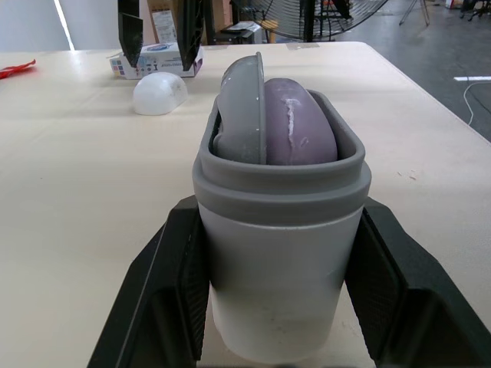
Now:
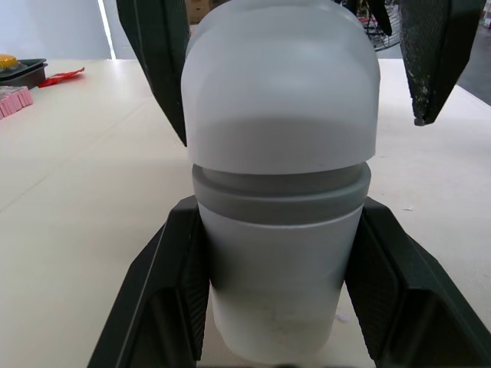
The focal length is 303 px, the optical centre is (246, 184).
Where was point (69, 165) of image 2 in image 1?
[17, 157]
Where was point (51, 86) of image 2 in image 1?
[1, 80]
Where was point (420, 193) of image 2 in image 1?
hidden
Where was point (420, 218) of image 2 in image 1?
hidden
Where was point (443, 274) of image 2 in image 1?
on the gripper
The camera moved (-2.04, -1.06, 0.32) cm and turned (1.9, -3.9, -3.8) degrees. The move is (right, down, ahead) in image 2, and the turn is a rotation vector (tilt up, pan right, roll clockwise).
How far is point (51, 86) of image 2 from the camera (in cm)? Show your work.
Same point in image 1: (1, 80)
Lens distortion: small
Without the rotation = (1, 80) rotated by (-1.9, 3.9, 3.8) degrees = (42, 82)
Parallax in x = 42 - 51 = -9 px, too small to triangulate
Depth ≈ 55.8 cm
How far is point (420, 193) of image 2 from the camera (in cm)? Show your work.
Same point in image 1: hidden, so can't triangulate
Depth ≈ 21.8 cm
